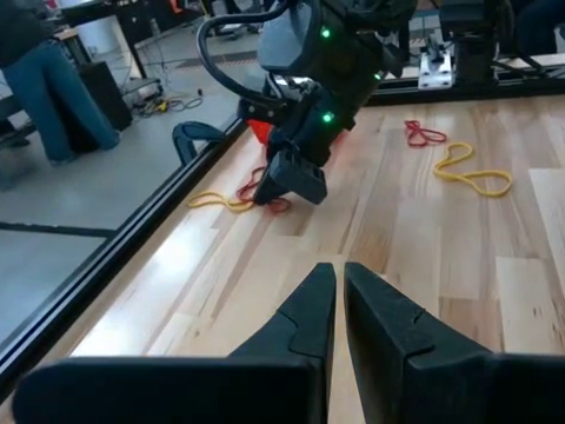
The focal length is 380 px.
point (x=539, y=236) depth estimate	317 mm.
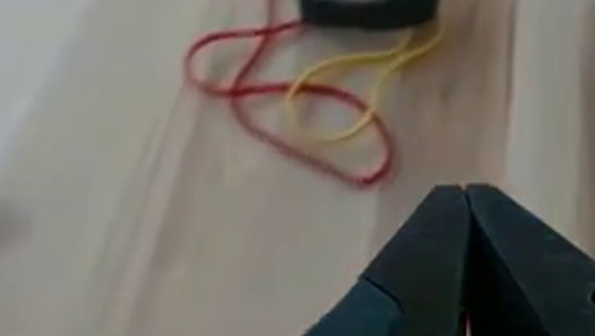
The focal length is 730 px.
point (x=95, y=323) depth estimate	244 mm.
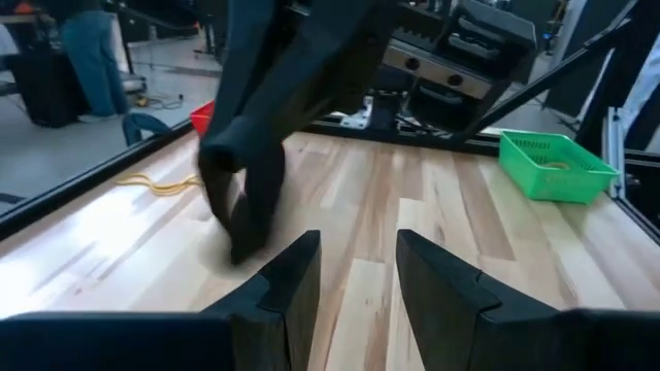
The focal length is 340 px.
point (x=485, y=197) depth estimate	486 mm.
